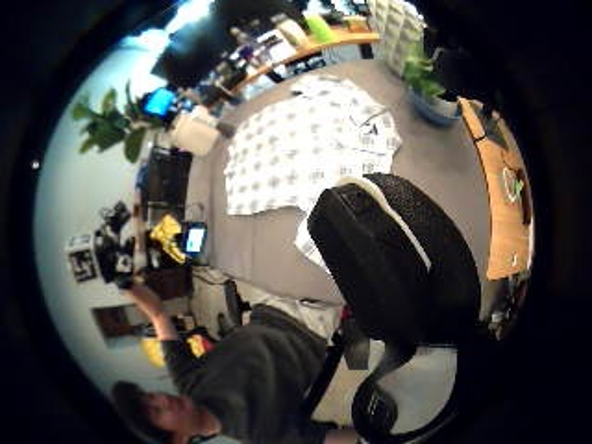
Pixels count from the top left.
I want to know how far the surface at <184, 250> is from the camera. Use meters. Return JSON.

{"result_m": 0.506}

